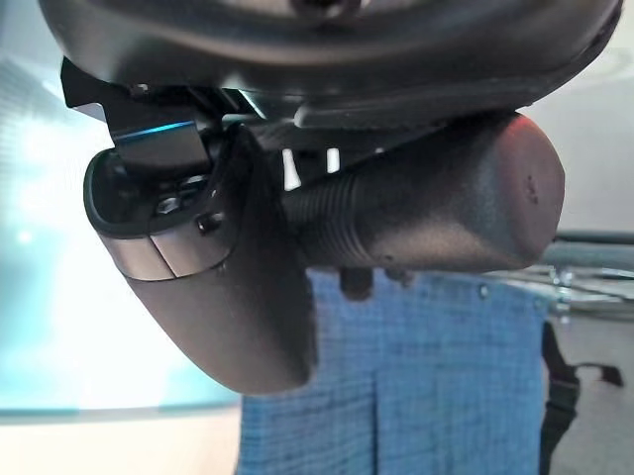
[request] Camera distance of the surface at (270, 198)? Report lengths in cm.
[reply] 6.6 cm.
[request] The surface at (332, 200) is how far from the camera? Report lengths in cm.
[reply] 7.5 cm.
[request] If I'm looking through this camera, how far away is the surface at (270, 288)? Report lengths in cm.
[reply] 6.6 cm.
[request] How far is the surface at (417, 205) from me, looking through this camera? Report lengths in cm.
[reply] 6.1 cm.
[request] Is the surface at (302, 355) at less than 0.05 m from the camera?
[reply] No.
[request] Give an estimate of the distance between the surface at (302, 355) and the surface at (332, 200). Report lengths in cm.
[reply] 4.2 cm.
